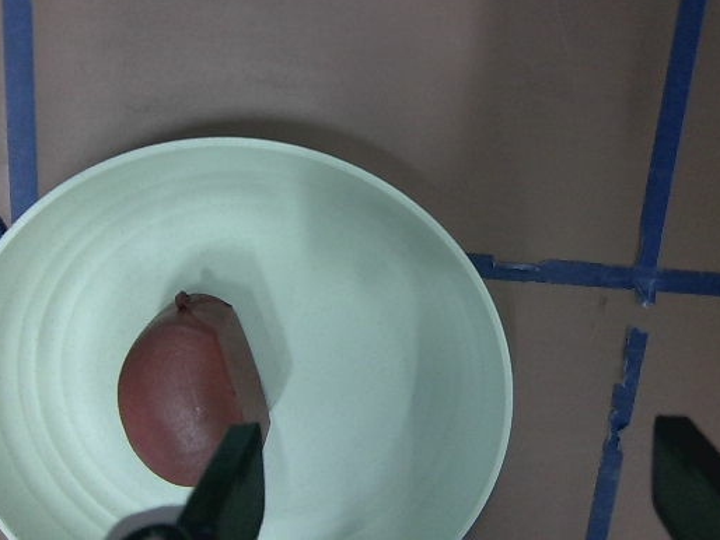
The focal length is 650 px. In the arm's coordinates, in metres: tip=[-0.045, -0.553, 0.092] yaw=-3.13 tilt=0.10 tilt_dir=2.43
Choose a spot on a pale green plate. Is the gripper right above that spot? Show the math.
Pale green plate: at (369, 319)
Where the gripper would land: (419, 315)
Gap right in the picture ≈ -0.020 m
Gap up in the picture ≈ -0.003 m
Picture right, in the arm's axes = (cos(yaw), sin(yaw)) = (cos(-3.13), sin(-3.13)) = (-1.000, -0.012)
Picture up, in the arm's axes = (-sin(yaw), cos(yaw)) = (0.012, -1.000)
Move = gap right × picture right + gap up × picture up = -0.020 × (-1.000, -0.012) + (-0.003) × (0.012, -1.000) = (0.020, 0.003) m
Goal = tip + move = (-0.045, -0.553) + (0.020, 0.003) = (-0.025, -0.550) m
Length of the move = √(0.020² + 0.003²) = 0.02022 m
Lined up (within 0.02 m)? 0.02022 ≥ 0.02, so no
